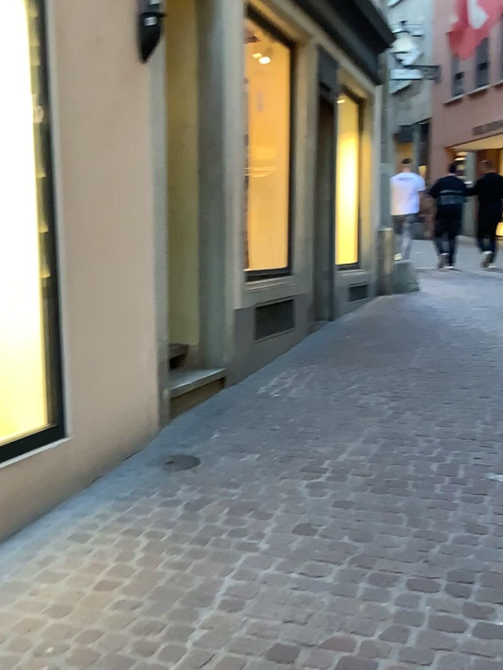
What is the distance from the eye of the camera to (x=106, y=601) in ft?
8.92

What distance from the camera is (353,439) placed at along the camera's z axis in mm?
4558

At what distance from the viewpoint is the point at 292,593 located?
2766mm

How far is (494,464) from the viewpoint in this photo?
160 inches

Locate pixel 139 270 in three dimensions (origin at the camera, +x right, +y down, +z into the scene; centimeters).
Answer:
(-59, -34, 453)

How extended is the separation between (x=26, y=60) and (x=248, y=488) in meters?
2.06

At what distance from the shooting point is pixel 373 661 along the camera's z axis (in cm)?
234

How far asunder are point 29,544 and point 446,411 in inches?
107

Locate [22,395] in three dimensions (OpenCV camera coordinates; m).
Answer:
(-1.00, 0.26, 3.70)

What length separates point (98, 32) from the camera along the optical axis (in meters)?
4.07

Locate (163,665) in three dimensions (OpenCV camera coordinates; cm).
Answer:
(-24, 91, 232)

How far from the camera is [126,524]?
3.42 m

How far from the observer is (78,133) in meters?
3.95

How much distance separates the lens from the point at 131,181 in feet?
14.3
